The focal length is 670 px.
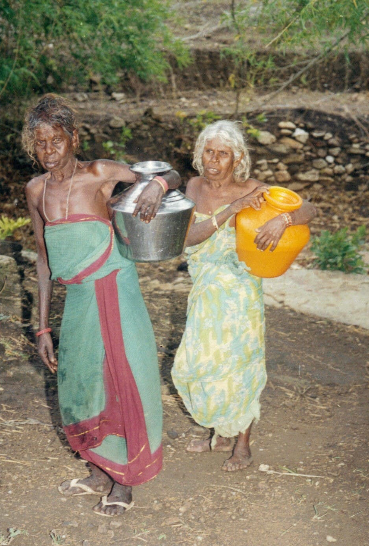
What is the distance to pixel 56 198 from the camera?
2631 mm

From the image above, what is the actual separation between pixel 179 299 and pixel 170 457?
81.6 inches

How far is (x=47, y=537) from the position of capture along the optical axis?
2692 mm

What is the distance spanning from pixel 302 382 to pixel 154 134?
501 cm

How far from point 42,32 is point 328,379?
15.8 feet

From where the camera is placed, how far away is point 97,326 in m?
2.63

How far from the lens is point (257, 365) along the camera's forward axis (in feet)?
10.1

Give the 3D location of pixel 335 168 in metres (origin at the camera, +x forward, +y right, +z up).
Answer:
(8.28, 1.86, 1.28)

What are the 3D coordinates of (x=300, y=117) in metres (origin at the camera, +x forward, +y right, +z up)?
(8.44, 1.45, 1.95)

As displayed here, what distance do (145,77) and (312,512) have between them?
18.2 feet

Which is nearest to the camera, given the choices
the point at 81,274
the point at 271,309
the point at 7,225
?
the point at 81,274

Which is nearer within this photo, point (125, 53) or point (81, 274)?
point (81, 274)

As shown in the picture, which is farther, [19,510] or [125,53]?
[125,53]

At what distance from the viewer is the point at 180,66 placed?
8.90 meters

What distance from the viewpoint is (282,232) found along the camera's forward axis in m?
2.61

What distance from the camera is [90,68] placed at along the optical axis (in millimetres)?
7511

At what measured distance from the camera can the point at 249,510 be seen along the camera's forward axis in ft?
9.63

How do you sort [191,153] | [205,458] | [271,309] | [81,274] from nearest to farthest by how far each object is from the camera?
[81,274], [205,458], [271,309], [191,153]

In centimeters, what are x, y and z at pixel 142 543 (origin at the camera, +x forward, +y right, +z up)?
(269, -17, -110)

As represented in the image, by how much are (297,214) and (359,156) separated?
5.98m

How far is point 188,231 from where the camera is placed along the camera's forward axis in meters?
2.60

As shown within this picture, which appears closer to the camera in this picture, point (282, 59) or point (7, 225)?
point (7, 225)

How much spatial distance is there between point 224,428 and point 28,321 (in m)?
2.02
